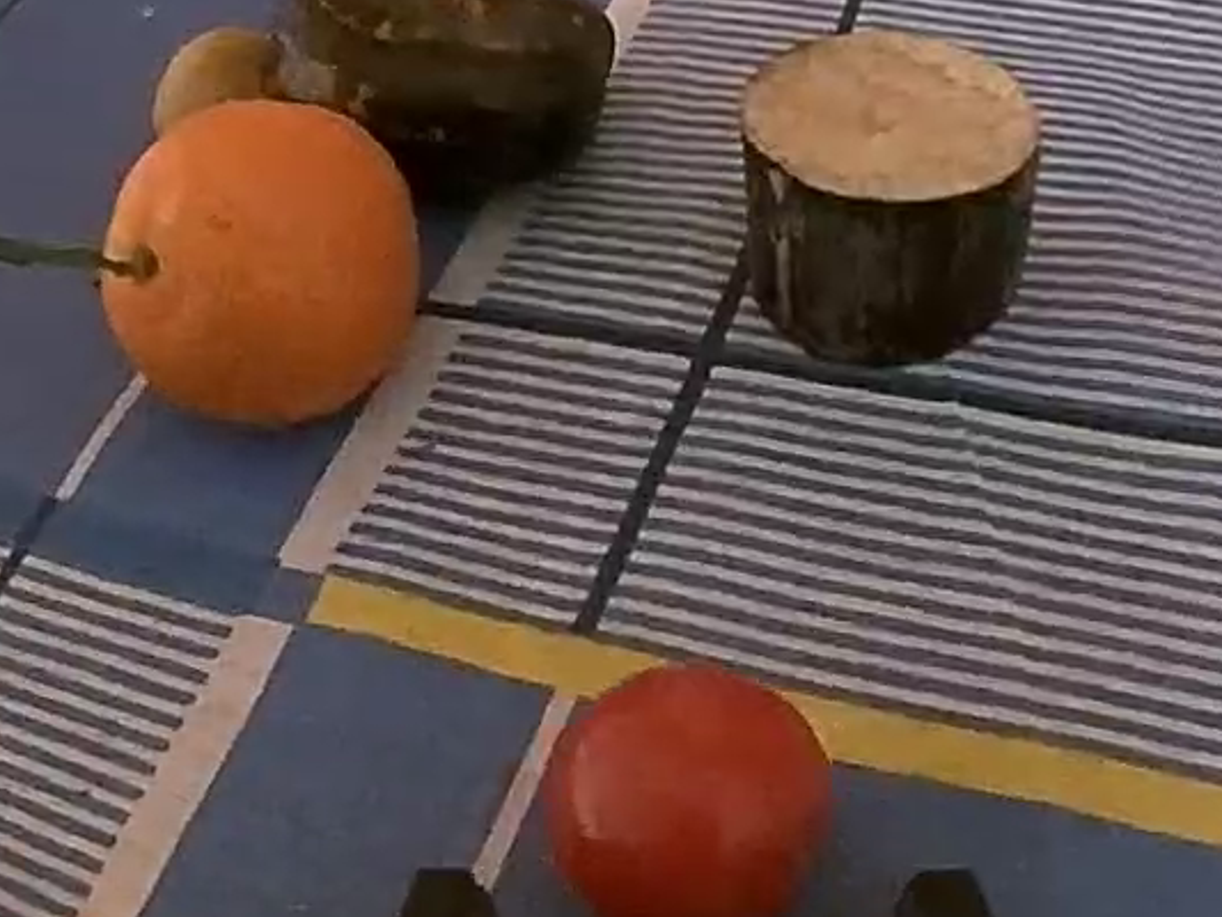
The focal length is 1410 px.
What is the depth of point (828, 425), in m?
0.16
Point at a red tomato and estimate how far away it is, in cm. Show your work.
Pixel: (691, 778)
Endpoints: (556, 753), (811, 862)
Apparent size = √((811 − 556)² + (862 − 753)²) = 277 px
True size ≈ 2.3 cm
Depth = focal length × true size / apparent size = 1410 × 2.3 / 277 = 11.7 cm
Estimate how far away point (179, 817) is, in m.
0.14
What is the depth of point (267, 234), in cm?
14.9
